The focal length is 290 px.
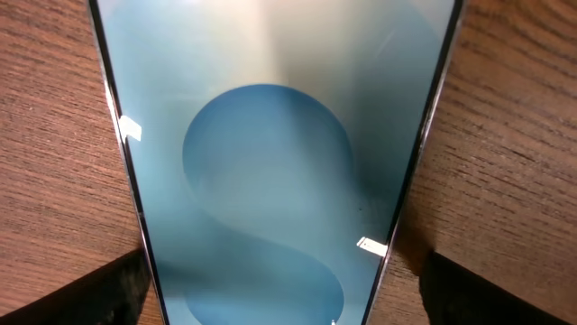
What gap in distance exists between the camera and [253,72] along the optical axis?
6.8 centimetres

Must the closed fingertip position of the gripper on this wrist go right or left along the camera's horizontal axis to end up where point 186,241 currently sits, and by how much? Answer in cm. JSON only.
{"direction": "left", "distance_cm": 3.1}

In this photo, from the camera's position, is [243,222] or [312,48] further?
[243,222]

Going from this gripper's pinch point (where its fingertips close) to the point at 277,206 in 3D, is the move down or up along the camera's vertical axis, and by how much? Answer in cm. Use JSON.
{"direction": "up", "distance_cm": 2.1}

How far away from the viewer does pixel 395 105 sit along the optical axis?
0.071 meters

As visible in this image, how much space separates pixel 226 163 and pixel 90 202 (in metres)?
0.045

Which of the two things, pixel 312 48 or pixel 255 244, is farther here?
pixel 255 244

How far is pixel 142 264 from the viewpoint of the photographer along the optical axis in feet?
0.300

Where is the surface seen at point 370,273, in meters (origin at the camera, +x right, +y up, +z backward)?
(0.028, -0.037, -0.098)

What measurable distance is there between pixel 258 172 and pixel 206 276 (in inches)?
1.77

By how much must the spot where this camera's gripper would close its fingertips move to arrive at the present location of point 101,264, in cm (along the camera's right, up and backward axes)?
(-6.3, 0.0, -0.3)

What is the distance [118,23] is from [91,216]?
58 mm

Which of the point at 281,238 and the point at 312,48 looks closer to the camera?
the point at 312,48

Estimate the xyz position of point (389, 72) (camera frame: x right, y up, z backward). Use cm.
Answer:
(2.3, 2.1, -6.8)

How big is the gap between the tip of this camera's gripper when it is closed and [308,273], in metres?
0.009

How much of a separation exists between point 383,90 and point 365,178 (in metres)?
0.024

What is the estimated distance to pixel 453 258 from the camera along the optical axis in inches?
3.76

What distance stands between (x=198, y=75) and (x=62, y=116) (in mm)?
38

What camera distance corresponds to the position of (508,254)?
94mm

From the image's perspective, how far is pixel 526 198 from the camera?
84 mm

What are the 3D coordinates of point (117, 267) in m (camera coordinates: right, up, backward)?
(-0.046, -0.028, -0.079)

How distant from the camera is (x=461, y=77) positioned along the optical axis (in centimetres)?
6.9

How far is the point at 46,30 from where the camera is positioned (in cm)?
6.5

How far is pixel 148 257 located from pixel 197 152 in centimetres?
4.4

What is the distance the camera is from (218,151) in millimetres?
77
